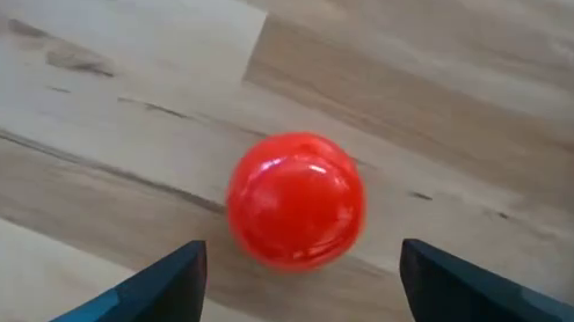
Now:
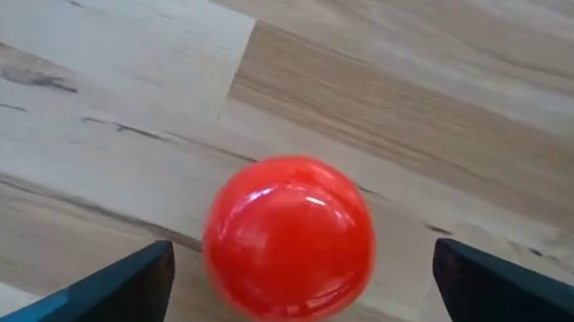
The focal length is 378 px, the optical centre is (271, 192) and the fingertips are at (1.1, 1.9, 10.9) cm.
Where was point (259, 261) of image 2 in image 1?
[271, 218]
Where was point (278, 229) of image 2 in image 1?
[287, 192]
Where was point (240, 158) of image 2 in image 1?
[254, 133]
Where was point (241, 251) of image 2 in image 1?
[257, 210]
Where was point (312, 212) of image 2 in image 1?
[315, 178]
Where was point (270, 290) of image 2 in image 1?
[281, 240]
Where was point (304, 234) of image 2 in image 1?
[307, 196]
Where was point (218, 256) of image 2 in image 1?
[238, 214]
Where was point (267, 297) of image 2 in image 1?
[278, 246]
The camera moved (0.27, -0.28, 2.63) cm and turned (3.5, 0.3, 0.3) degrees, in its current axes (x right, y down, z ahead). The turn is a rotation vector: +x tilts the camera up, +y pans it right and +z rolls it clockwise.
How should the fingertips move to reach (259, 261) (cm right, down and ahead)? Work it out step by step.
In image 1: (271, 218)
Lens distortion: small
With the camera's turn undone = (271, 218) rotated by (-3.5, -0.3, -0.3) degrees = (269, 241)
Parallax in y = 241 - 261 = -20 px
Pixels from centre = 241 - 192 = 49 px
Depth = (focal length * move down - pixels from centre * move ahead) / parallax = (378 * (-0.28) - 49 * 2.63) / (-20) = (-105.84 - 128.87) / (-20) = -234.71 / (-20) = 11.7 cm
Right of the camera = (x - centre x) * depth / focal length = (259 - 271) * 11.7 / 378 = -0.4 cm
Down from the camera = (y - centre y) * depth / focal length = (261 - 192) * 11.7 / 378 = 2.1 cm
Offset = (right, down, depth) - fingertips = (-0.4, 2.1, 11.7) - (1.1, 1.9, 10.9) = (-1.5, 0.2, 0.8) cm
If I closed now, would that point be between the fingertips? maybe
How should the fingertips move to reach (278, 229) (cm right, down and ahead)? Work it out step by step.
In image 1: (287, 192)
Lens distortion: small
With the camera's turn undone = (287, 192) rotated by (-3.5, -0.3, -0.3) degrees = (285, 215)
Parallax in y = 215 - 229 = -14 px
Pixels from centre = 215 - 192 = 23 px
Depth = (focal length * move down - pixels from centre * move ahead) / parallax = (378 * (-0.28) - 23 * 2.63) / (-14) = (-105.84 - 60.49) / (-14) = -166.33 / (-14) = 11.9 cm
Right of the camera = (x - centre x) * depth / focal length = (278 - 271) * 11.9 / 378 = 0.2 cm
Down from the camera = (y - centre y) * depth / focal length = (229 - 192) * 11.9 / 378 = 1.2 cm
Offset = (right, down, depth) - fingertips = (0.2, 1.2, 11.9) - (1.1, 1.9, 10.9) = (-0.9, -0.7, 1.0) cm
If I closed now, would that point be between the fingertips? maybe
